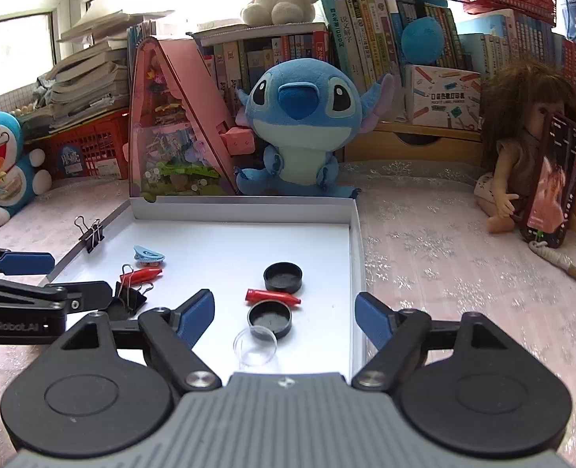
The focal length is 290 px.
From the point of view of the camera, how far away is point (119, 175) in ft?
1.650

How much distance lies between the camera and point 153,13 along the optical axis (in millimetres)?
398

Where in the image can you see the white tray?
(354, 249)

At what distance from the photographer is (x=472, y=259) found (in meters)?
0.268

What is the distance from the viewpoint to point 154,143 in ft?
1.255

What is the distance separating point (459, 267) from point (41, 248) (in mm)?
542

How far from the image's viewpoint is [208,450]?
38 mm

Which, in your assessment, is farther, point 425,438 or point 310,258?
point 310,258

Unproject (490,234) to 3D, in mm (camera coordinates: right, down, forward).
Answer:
(248, 3, 299)

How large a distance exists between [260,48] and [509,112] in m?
0.392

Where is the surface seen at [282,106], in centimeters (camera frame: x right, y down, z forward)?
(-0.7, -14.6, 31.5)

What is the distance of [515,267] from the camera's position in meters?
0.246

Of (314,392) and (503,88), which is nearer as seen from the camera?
(314,392)

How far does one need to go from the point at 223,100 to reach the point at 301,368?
16.72 inches

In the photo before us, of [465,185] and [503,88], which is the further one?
[465,185]

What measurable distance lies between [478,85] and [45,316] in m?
0.554

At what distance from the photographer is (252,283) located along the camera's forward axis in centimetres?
26.3

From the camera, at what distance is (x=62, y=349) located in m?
0.060
